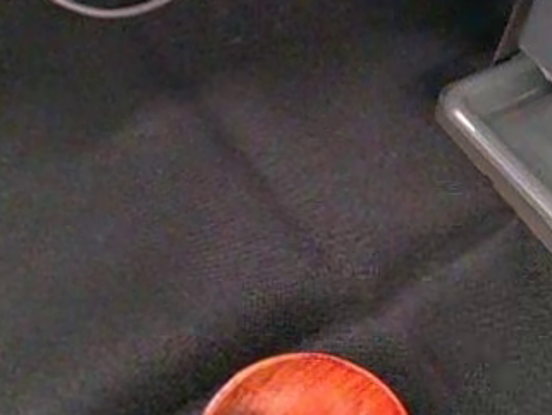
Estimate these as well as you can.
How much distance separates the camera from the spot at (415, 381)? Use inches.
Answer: 8.4
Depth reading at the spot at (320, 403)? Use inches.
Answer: 7.4
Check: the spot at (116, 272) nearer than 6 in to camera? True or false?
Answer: false
